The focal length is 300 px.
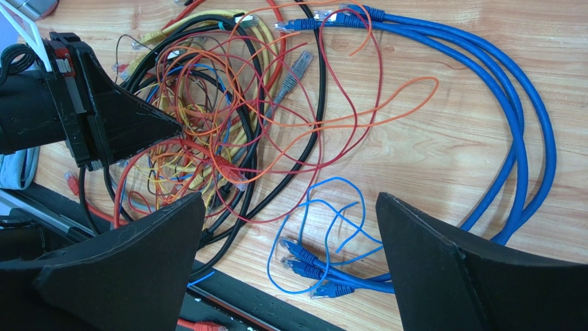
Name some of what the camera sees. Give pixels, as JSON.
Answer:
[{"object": "thin blue cables", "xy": [328, 250]}, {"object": "thick blue cables", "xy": [511, 117]}]

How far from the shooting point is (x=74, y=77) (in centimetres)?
20.8

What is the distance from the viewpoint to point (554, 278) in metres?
0.048

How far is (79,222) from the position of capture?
43.3 centimetres

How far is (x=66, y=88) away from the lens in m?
0.208

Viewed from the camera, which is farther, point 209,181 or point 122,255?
point 209,181

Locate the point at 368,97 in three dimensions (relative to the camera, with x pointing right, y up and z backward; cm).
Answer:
(7.0, 6.4, -27.9)

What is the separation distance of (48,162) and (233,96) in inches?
15.22

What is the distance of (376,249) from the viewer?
26.2cm

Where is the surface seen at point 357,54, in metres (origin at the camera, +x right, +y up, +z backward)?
(0.062, 0.108, -0.288)

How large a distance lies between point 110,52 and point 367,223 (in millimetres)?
444

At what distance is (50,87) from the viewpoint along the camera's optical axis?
0.202 meters

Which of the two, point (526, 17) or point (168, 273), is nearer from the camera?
point (168, 273)

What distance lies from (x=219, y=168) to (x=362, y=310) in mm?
187

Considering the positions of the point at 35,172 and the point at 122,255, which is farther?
the point at 35,172

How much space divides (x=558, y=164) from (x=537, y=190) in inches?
0.92

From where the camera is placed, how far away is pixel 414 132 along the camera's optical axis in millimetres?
261

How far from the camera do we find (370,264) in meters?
0.264
